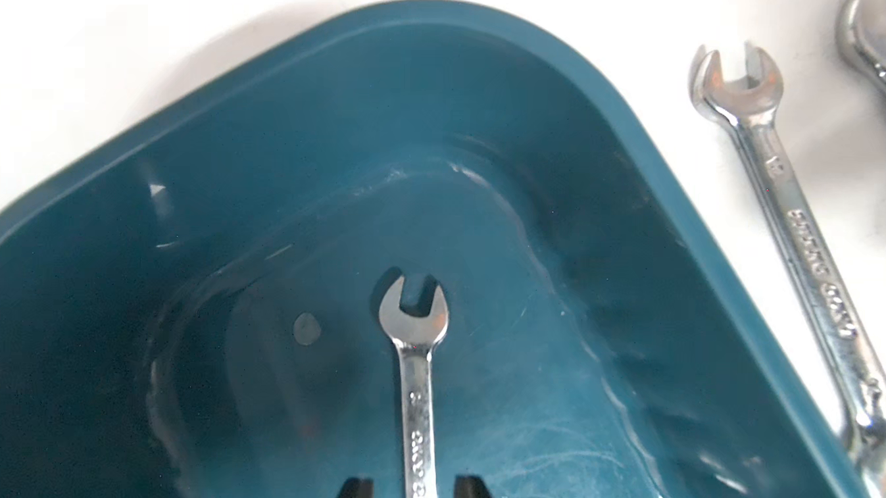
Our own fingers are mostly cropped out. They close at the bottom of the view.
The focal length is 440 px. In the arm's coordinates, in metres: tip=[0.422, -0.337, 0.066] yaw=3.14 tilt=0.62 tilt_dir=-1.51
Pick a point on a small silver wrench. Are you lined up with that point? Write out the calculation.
Small silver wrench: at (415, 391)
Where the gripper would land, going straight down: (423, 440)
Error right in the picture ~ -0.002 m
Error up in the picture ~ 0.014 m
Picture right, in the arm's axes = (cos(yaw), sin(yaw)) = (cos(3.14), sin(3.14)) = (-1.000, 0.002)
Picture up, in the arm's axes = (-sin(yaw), cos(yaw)) = (-0.002, -1.000)
Move = error right * picture right + error up * picture up = -0.002 * (-1.000, 0.002) + 0.014 * (-0.002, -1.000) = (0.002, -0.014) m
Goal = tip + move = (0.422, -0.337) + (0.002, -0.014) = (0.424, -0.351) m
Length of the move = sqrt(0.002**2 + (-0.014)**2) = 0.014 m
Lined up (within 0.02 m)? 0.014 < 0.02, so yes
